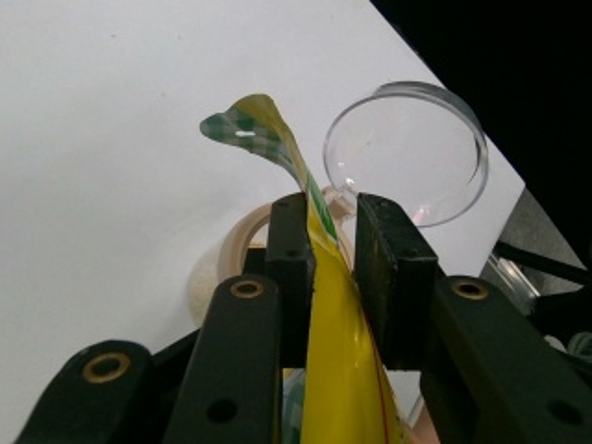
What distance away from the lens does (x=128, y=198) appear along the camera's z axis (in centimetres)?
27.5

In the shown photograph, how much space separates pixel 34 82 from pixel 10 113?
2.9 centimetres

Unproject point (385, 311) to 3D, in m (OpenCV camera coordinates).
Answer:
(0.018, 0.018, 0.081)

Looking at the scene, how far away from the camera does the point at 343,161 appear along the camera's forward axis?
8.37 inches

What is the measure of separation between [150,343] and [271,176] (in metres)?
0.156

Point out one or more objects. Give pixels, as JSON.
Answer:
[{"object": "yellow snack bag", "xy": [335, 370]}]

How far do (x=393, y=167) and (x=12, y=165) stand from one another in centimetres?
23.3

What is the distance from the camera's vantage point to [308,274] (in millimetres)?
81

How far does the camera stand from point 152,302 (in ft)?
0.862

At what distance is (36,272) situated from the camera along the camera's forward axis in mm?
237

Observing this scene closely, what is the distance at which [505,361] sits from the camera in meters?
0.057

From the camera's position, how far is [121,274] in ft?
0.850

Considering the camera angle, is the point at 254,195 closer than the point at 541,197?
Yes

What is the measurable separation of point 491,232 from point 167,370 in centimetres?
43.5

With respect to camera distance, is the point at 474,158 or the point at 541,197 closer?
the point at 474,158

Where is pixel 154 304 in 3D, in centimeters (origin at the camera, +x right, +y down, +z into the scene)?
(-9.3, 5.4, 26.3)

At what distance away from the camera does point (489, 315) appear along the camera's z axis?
67 millimetres

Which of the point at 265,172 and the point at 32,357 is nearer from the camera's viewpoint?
the point at 32,357
